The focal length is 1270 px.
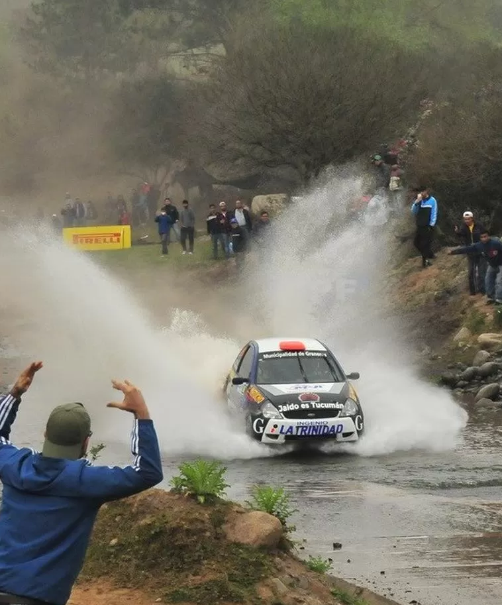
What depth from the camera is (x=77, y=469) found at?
5864 millimetres

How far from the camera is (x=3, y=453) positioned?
20.2 feet

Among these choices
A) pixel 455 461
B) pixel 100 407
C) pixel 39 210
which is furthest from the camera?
pixel 39 210

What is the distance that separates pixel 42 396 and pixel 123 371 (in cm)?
185

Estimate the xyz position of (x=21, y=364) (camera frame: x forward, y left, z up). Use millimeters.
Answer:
(33042, 5976, -1621)

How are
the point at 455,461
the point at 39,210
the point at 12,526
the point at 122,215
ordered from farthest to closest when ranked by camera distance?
1. the point at 39,210
2. the point at 122,215
3. the point at 455,461
4. the point at 12,526

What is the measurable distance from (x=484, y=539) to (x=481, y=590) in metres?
2.17

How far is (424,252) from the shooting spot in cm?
3505

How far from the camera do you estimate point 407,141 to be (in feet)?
142

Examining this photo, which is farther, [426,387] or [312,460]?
[426,387]

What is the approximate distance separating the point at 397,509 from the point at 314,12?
5695 cm

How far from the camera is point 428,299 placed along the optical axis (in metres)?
33.2

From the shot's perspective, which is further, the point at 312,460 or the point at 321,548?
the point at 312,460

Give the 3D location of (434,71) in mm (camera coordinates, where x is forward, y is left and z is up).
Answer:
(62196, -8973, 11326)

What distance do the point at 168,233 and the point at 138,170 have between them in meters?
31.1

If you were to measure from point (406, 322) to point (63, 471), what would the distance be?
2744 cm

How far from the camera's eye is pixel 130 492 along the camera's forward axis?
5964 mm

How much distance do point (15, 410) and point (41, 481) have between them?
712 millimetres

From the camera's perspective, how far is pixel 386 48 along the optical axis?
57617 millimetres

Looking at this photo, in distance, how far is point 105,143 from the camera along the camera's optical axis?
7964cm

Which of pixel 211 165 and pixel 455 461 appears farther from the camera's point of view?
pixel 211 165

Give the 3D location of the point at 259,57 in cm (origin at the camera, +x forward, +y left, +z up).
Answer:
(5213, -37, 1007)

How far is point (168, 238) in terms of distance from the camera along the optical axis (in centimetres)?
4922
